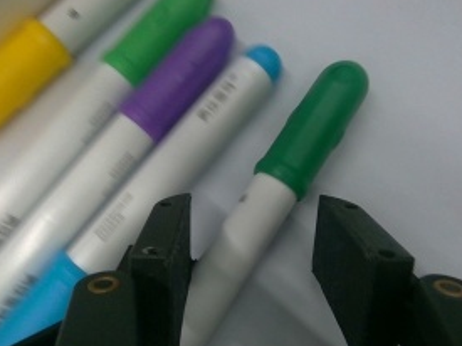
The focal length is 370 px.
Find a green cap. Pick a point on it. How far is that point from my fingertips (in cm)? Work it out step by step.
Where the fingertips would meet: pixel (247, 218), depth ≈ 11.2 cm
Green cap: pixel (293, 158), depth ≈ 10.7 cm
Ahead = object depth - fingertip depth = 10.7 - 11.2 = -0.5 cm
Right of the fingertips ≈ 1.3 cm
Down from the fingertips ≈ -1.8 cm
Straight-line distance = √(ahead² + right² + down²) = √((-0.5)² + 1.3² + (-1.8)²) = 2.3 cm
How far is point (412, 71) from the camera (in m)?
0.127
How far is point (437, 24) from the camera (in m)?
0.131
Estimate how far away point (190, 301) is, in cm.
10.4
